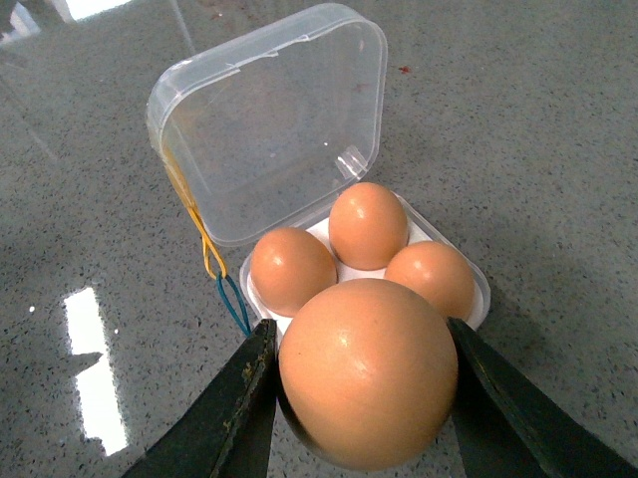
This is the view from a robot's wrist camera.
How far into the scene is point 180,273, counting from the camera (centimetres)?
26.1 centimetres.
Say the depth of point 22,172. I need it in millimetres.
357 millimetres.
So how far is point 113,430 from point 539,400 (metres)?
0.211 metres.
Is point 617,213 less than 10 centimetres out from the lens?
No.
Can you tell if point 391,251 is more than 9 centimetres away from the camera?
Yes.
